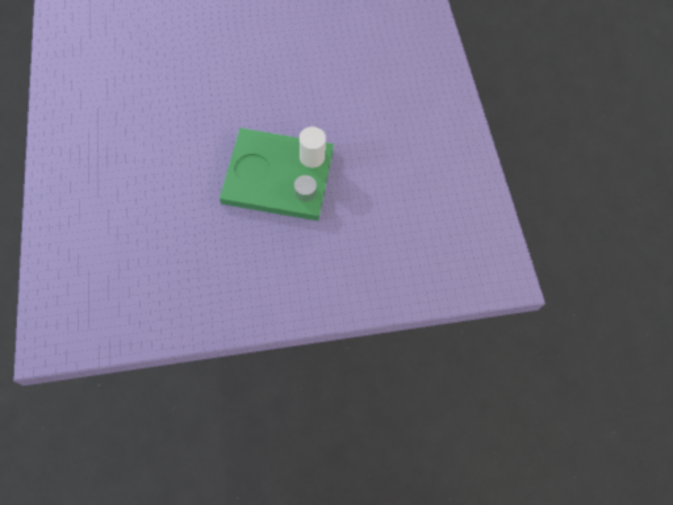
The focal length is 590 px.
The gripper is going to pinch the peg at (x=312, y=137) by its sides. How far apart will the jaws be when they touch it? Roughly 35 mm.
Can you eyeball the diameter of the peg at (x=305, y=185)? Roughly 29 mm.
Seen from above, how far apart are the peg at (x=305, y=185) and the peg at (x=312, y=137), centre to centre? Roughly 58 mm.
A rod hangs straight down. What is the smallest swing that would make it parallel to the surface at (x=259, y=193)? Roughly 90°.
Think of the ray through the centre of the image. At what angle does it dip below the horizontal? Roughly 66°.
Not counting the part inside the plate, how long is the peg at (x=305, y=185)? Roughly 19 mm.
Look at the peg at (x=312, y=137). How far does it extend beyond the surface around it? Roughly 46 mm.
